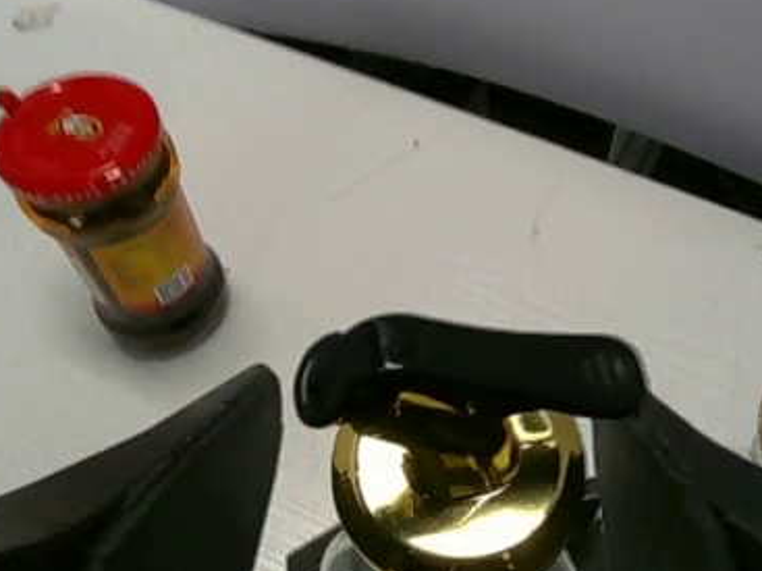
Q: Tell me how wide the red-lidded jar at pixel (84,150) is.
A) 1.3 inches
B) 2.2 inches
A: B
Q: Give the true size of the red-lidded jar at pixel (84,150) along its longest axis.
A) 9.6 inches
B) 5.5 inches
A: B
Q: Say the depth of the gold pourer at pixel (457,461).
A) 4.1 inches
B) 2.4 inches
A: A
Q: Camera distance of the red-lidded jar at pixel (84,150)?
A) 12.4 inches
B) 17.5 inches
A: A
